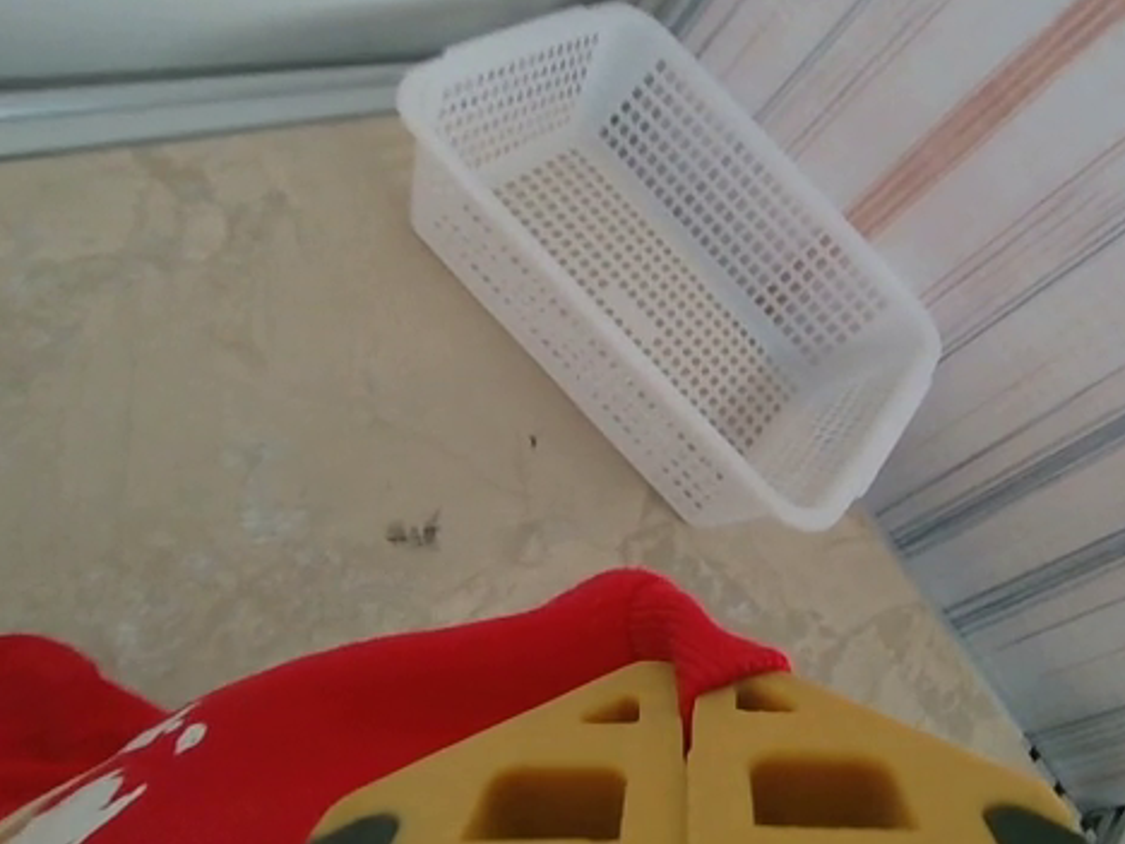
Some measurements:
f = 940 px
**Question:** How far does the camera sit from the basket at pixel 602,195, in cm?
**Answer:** 71.6 centimeters

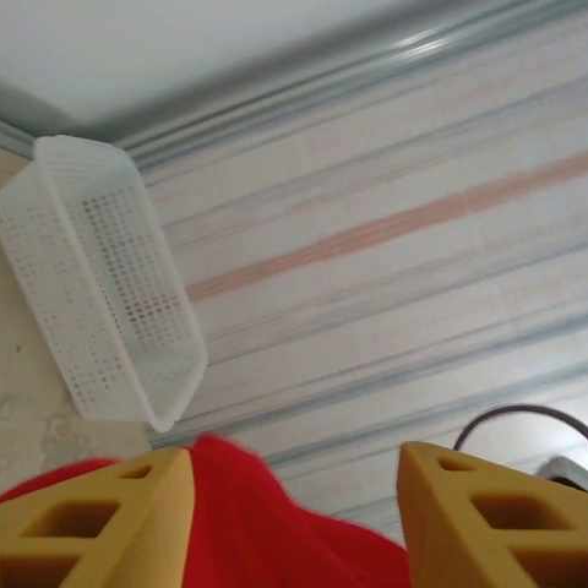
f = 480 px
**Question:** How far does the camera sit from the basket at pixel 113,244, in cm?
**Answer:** 72.4 centimeters

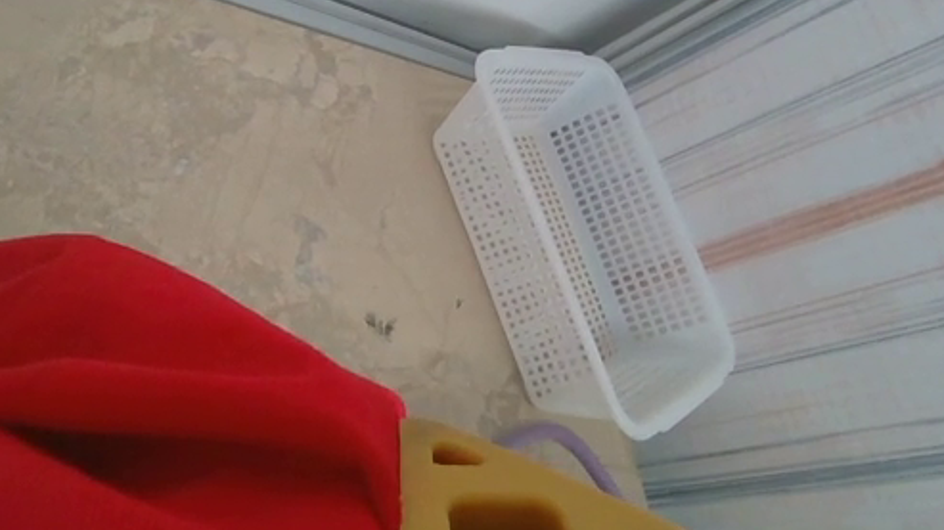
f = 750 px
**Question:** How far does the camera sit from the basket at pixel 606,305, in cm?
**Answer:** 81.0 centimeters

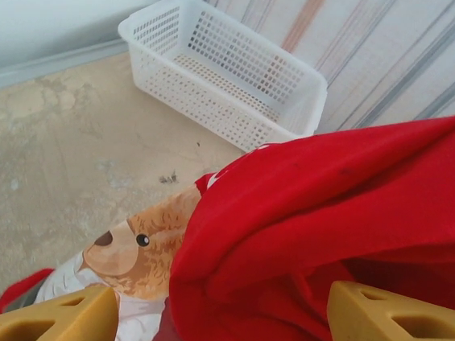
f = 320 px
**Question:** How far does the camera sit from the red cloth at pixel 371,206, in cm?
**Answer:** 8.6 centimeters

